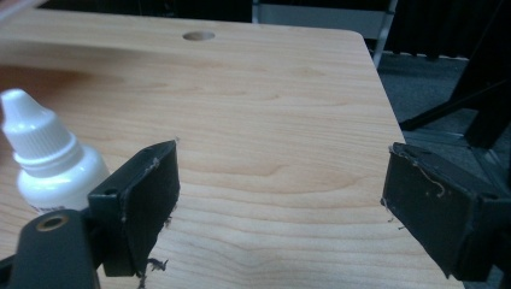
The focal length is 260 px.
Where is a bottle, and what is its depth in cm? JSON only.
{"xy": [64, 170], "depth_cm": 9.9}
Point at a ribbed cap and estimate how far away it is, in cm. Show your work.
Position in the image: (41, 140)
Edges: (16, 90), (51, 161)
Apparent size = sqrt((51 - 16)^2 + (161 - 90)^2) = 79 px
Real size: about 2.6 cm
Distance = focal length * real size / apparent size = 260 * 2.6 / 79 = 8.6 cm
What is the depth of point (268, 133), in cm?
21.5
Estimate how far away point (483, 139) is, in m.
1.324
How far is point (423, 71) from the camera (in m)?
2.046
